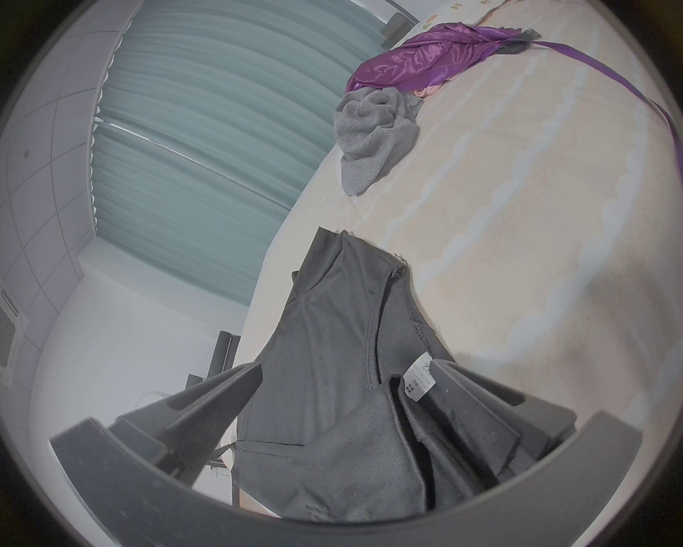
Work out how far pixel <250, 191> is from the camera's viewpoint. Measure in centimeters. 142.5 cm
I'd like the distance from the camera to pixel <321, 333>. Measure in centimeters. 22.5 cm
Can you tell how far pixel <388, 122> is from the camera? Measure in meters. 0.229 m
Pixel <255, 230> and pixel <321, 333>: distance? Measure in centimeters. 175.1 cm
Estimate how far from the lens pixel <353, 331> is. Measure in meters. 0.179 m
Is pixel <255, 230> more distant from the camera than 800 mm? Yes
